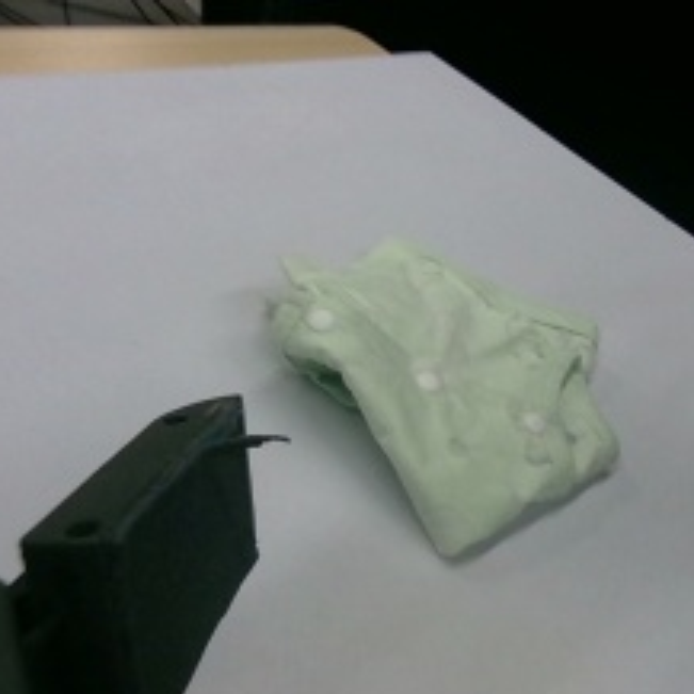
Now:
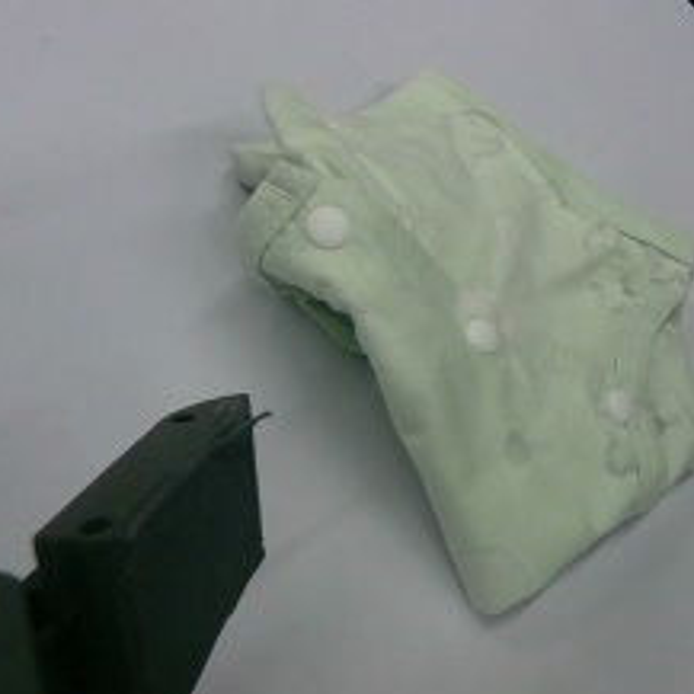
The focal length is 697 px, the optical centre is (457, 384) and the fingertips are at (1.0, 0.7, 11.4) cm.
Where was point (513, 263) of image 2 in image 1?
[450, 340]
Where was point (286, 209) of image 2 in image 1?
[295, 315]
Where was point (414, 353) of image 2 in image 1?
[381, 388]
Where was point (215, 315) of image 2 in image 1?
[257, 392]
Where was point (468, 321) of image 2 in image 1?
[418, 373]
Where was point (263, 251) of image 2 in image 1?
[285, 341]
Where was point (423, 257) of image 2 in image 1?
[384, 336]
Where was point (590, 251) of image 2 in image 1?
[509, 332]
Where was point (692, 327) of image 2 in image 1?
[605, 382]
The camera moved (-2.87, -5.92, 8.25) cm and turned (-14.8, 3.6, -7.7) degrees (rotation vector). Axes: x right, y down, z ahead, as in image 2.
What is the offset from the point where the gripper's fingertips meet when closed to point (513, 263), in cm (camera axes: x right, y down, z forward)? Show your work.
Same point in image 1: (450, 340)
Lens distortion: small
Corrected for the turn = (450, 340) rotated by (14.8, -3.6, 7.7) degrees = (423, 149)
Parallax in y = 149 - 263 = -114 px
Pixels from centre = 149 - 384 = -235 px
Depth = (focal length * move down - pixels from centre * move ahead) / parallax = (697 * (-5.92) - (-235) * 8.25) / (-114) = (-4126.24 - (-1938.75)) / (-114) = -2187.49 / (-114) = 19.2 cm
Right of the camera = (x - centre x) * depth / focal length = (513 - 457) * 19.2 / 697 = 1.5 cm
Down from the camera = (y - centre y) * depth / focal length = (263 - 384) * 19.2 / 697 = -3.3 cm
Offset = (right, down, depth) - fingertips = (1.5, -3.3, 19.2) - (1.0, 0.7, 11.4) = (0.5, -4.0, 7.8) cm
Between the fingers? no
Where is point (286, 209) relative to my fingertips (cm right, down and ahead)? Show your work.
Same point in image 1: (295, 315)
Lens distortion: small
Corrected for the turn = (295, 315) rotated by (14.8, -3.6, 7.7) degrees = (260, 95)
Parallax in y = 95 - 209 = -114 px
Pixels from centre = 95 - 384 = -289 px
Depth = (focal length * move down - pixels from centre * move ahead) / parallax = (697 * (-5.92) - (-289) * 8.25) / (-114) = (-4126.24 - (-2384.25)) / (-114) = -1741.99 / (-114) = 15.3 cm
Right of the camera = (x - centre x) * depth / focal length = (286 - 457) * 15.3 / 697 = -3.8 cm
Down from the camera = (y - centre y) * depth / focal length = (209 - 384) * 15.3 / 697 = -3.8 cm
Offset = (right, down, depth) - fingertips = (-3.8, -3.8, 15.3) - (1.0, 0.7, 11.4) = (-4.8, -4.5, 3.9) cm
Between the fingers? no
